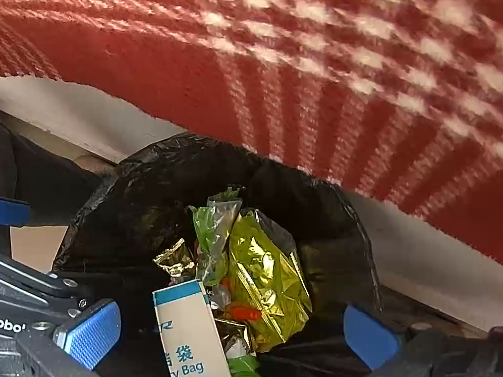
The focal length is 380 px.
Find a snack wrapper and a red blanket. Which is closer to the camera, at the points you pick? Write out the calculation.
Snack wrapper: pixel (266, 278), depth ≈ 36.9 cm
Red blanket: pixel (440, 54), depth ≈ 6.0 cm
Compare the depths: 6.0 < 36.9
Closer: red blanket
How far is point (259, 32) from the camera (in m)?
0.083
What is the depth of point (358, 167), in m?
0.130
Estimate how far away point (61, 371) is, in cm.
6.6
